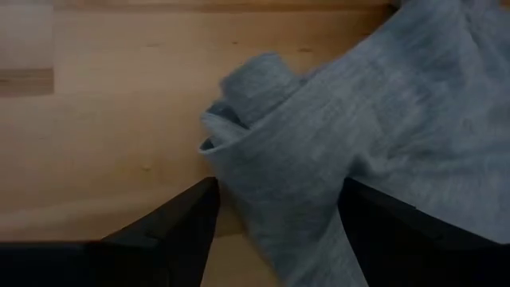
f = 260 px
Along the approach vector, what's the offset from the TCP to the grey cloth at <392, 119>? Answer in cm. ~2.7 centimeters
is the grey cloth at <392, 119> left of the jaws nope
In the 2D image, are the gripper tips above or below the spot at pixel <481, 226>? above
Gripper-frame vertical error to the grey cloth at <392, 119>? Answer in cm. 2.4 centimeters up
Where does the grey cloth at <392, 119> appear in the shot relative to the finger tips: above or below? above
